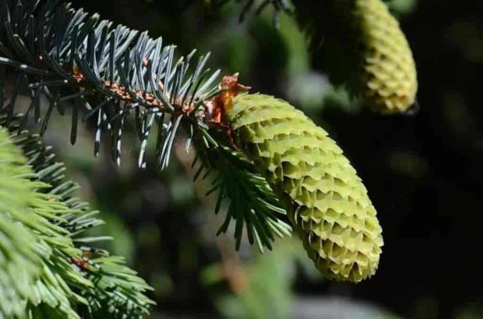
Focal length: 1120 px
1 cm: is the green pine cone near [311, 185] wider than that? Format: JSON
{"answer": true}
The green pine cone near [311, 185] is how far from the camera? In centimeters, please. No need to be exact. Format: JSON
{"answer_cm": 31}
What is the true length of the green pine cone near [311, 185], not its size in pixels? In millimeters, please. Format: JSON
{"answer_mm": 62}
